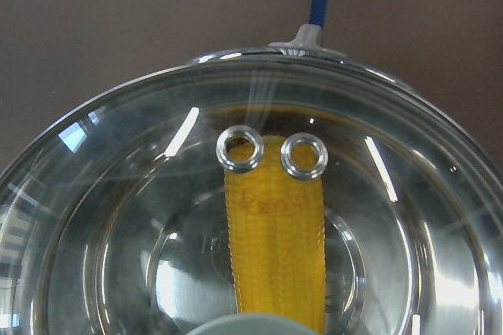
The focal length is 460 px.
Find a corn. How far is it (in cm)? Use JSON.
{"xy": [275, 210], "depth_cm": 22.5}
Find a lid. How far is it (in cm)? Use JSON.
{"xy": [92, 258], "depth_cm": 26.1}
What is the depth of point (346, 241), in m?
0.283
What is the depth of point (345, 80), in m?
0.190
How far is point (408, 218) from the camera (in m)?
0.264
